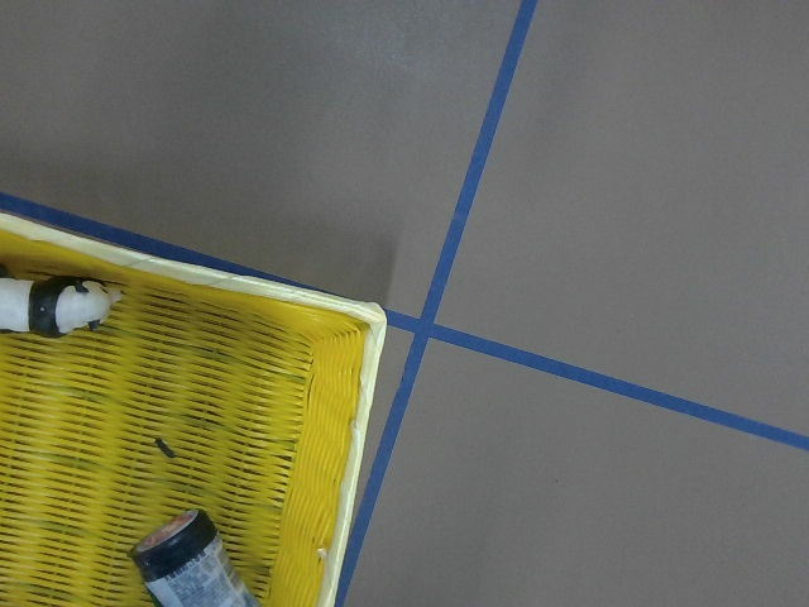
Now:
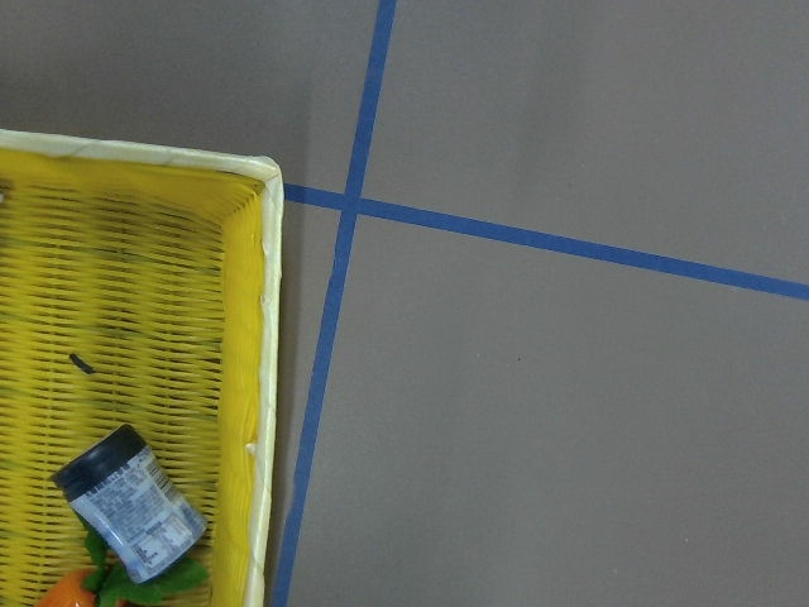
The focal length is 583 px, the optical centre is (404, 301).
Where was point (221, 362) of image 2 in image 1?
[293, 460]
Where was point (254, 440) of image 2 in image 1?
[326, 546]
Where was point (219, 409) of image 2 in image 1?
[285, 503]
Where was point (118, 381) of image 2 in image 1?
[195, 466]
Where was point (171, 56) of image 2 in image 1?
[285, 182]
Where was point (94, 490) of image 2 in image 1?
[173, 574]
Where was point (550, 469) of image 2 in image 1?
[571, 584]
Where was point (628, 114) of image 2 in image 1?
[677, 275]
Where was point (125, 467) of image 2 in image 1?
[202, 554]
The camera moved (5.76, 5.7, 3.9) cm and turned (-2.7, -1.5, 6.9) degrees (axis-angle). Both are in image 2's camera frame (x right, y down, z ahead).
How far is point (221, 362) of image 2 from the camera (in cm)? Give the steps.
Match in image 1: (293, 460)
Lens distortion: small
Without the rotation = (293, 460) rotated by (2.7, 1.5, -6.9) degrees = (328, 441)
Disparity in x = 328 − 221 = 107 px
Pixels from centre = 328 − 404 = -76 px
Depth = (focal length × move right − pixels from centre × move ahead) ÷ disparity = (583 × 5.76 − (-76) × 3.9) ÷ 107 = (3358.08 − (-296.4)) ÷ 107 = 3654.48 ÷ 107 = 34.2 cm
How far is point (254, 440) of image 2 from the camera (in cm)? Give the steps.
Match in image 1: (326, 546)
Lens distortion: small
Without the rotation = (326, 546) rotated by (2.7, 1.5, -6.9) degrees = (370, 520)
Disparity in x = 370 − 254 = 116 px
Pixels from centre = 370 − 404 = -34 px
Depth = (focal length × move right − pixels from centre × move ahead) ÷ disparity = (583 × 5.76 − (-34) × 3.9) ÷ 116 = (3358.08 − (-132.6)) ÷ 116 = 3490.68 ÷ 116 = 30.1 cm
